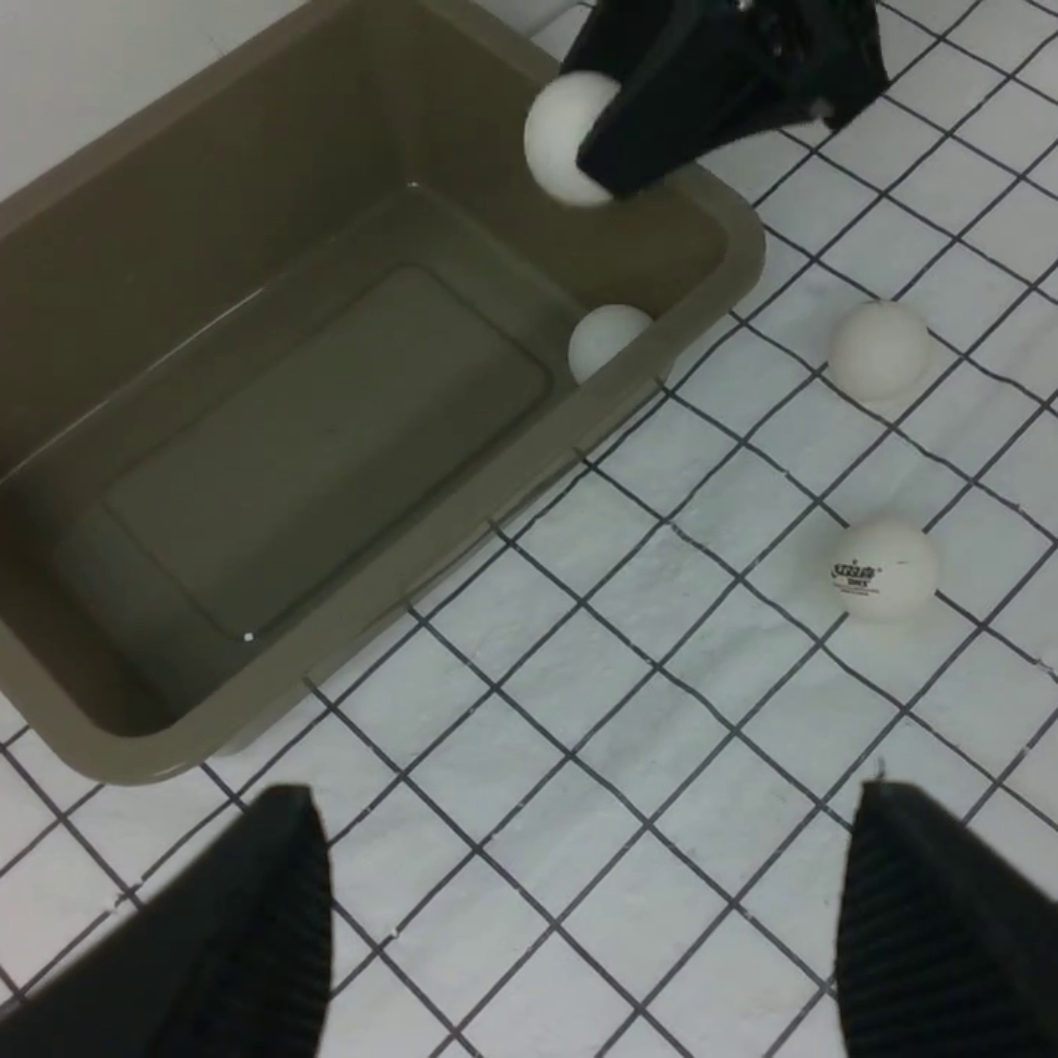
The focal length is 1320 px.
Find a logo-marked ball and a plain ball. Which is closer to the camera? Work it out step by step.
Logo-marked ball: pixel (880, 565), depth: about 47.4 cm
Plain ball: pixel (877, 350), depth: about 54.3 cm
Compare the depths: 47.4 < 54.3
Answer: logo-marked ball
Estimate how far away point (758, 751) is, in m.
0.482
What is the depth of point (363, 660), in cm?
51.0
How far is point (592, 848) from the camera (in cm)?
47.0
